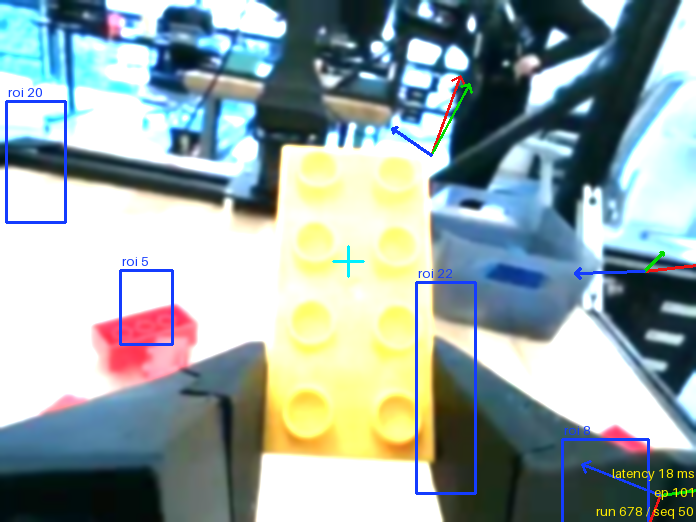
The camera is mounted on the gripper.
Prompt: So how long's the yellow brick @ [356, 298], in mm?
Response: 62 millimeters

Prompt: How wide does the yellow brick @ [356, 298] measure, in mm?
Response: 31 millimeters

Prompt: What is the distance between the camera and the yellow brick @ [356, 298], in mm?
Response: 97 millimeters

